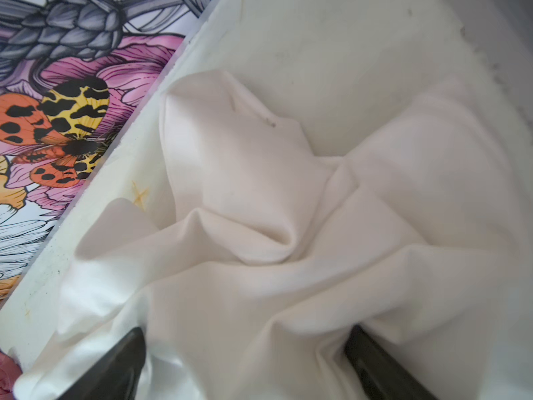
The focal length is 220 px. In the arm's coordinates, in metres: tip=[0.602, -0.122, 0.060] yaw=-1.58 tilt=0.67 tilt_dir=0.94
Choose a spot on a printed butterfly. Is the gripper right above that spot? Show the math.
Printed butterfly: at (58, 123)
Going straight down, the gripper lands at: (282, 295)
Error right in the picture ≈ -0.186 m
Error up in the picture ≈ 0.109 m
Picture right, in the arm's axes = (cos(yaw), sin(yaw)) = (cos(-1.58), sin(-1.58)) = (-0.009, -1.000)
Picture up, in the arm's axes = (-sin(yaw), cos(yaw)) = (1.000, -0.009)
Move = error right × picture right + error up × picture up = -0.186 × (-0.009, -1.000) + 0.109 × (1.000, -0.009) = (0.111, 0.185) m
New position = tip + move = (0.602, -0.122) + (0.111, 0.185) = (0.713, 0.063) m
Length of the move = √(0.111² + 0.185²) = 0.216 m
Lined up (within 0.02 m)? 0.216 ≥ 0.02, so no
